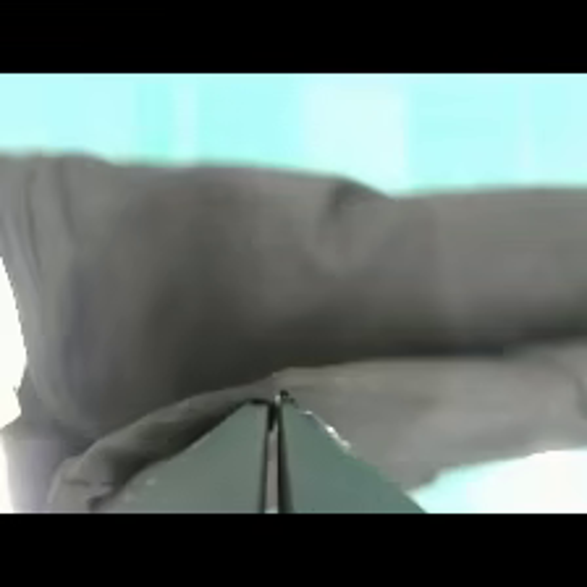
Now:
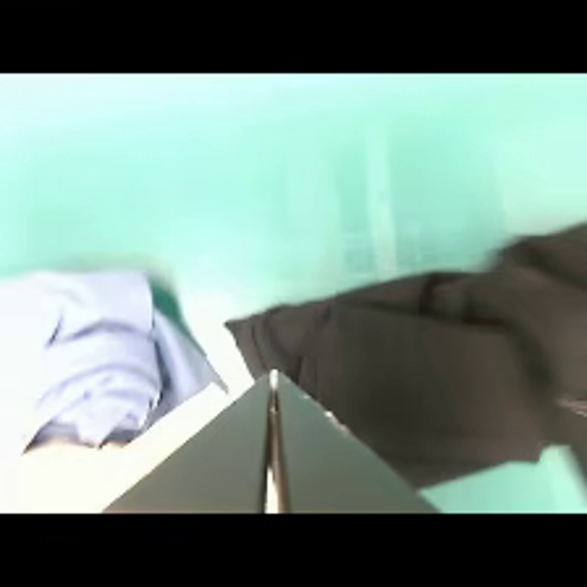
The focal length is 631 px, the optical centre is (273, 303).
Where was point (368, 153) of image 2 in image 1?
out of view
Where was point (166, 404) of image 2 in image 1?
out of view
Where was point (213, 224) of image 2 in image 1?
out of view
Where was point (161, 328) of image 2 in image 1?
out of view
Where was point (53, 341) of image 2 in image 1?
out of view
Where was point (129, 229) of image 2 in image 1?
out of view
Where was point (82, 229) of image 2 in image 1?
out of view
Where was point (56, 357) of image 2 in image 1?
out of view
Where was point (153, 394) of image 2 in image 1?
out of view
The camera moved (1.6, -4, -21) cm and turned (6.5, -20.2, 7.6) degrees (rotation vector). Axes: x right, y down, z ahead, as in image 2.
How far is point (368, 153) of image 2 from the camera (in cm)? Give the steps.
In image 1: out of view, so can't triangulate
Depth by eye ≈ 52.9 cm
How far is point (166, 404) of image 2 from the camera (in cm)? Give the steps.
In image 1: out of view, so can't triangulate
Depth by eye ≈ 47.5 cm
